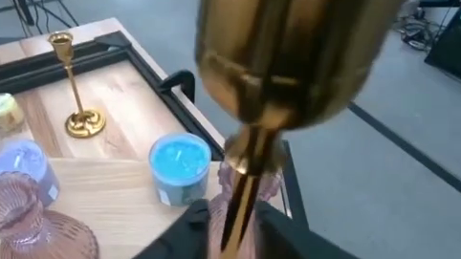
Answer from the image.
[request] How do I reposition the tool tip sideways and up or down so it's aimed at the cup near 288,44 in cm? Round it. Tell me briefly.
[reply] About 1 cm to the right and 6 cm up.
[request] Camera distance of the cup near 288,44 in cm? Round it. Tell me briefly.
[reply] 6 cm or so.
